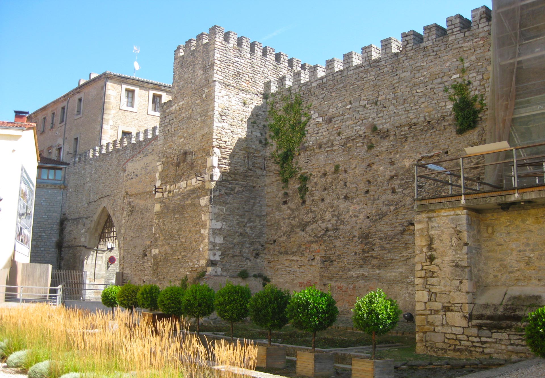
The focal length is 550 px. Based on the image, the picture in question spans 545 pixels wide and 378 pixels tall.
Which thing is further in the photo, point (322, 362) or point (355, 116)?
point (355, 116)

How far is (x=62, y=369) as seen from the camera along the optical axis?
6.62 metres

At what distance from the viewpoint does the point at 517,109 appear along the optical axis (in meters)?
9.25

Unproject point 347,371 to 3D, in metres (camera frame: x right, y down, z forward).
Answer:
(1.05, 2.53, 7.62)

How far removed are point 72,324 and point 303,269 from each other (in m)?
6.30

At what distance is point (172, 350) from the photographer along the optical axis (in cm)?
585

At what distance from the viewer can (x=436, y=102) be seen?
1138 centimetres

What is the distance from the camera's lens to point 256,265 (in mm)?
14016

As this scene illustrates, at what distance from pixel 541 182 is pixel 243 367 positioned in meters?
6.03

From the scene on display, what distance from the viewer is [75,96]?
97.8ft

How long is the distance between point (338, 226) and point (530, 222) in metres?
5.31

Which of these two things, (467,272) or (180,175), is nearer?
(467,272)

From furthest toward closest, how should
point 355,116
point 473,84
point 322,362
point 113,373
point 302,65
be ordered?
point 302,65 → point 355,116 → point 473,84 → point 322,362 → point 113,373

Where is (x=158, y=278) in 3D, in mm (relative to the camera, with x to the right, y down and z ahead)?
(-3104, 2433, 14883)

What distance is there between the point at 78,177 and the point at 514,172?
21037 millimetres

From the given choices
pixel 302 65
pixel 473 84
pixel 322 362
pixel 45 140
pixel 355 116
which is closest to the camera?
pixel 322 362

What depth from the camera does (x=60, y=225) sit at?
84.8ft

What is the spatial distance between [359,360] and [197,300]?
4.47 m

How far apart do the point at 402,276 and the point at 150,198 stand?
10.3 meters

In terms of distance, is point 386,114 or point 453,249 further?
point 386,114

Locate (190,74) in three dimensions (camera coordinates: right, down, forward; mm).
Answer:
(-2282, -3165, 15211)

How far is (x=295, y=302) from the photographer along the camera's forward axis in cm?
809

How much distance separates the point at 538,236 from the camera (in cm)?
780
